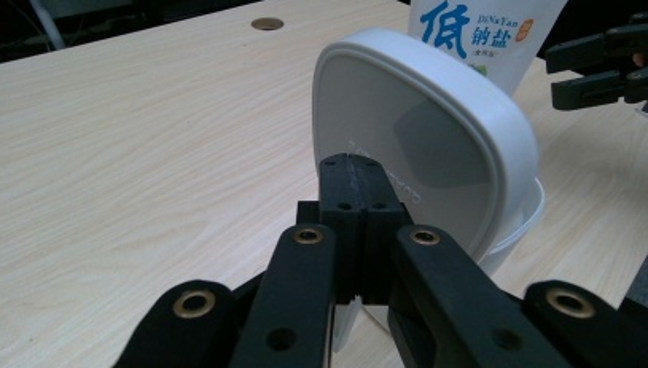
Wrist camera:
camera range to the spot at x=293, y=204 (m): 0.283
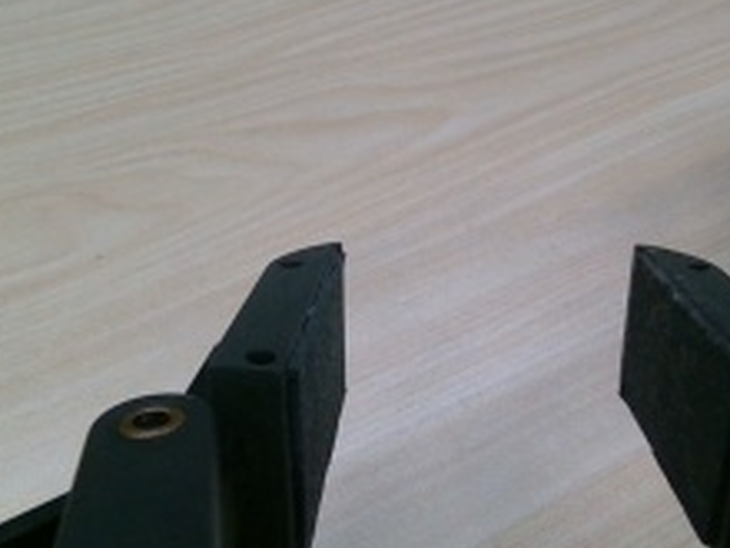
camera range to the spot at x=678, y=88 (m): 0.261
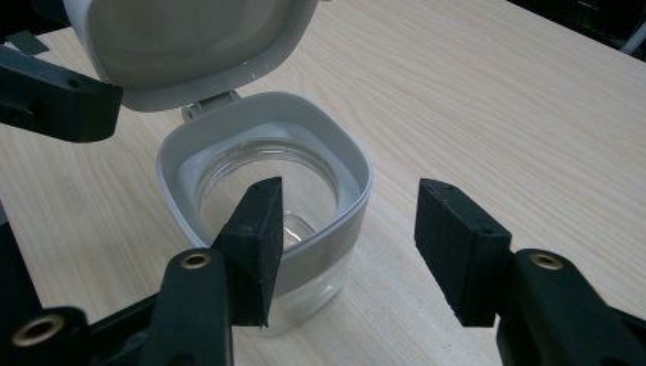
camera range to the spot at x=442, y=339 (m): 0.190
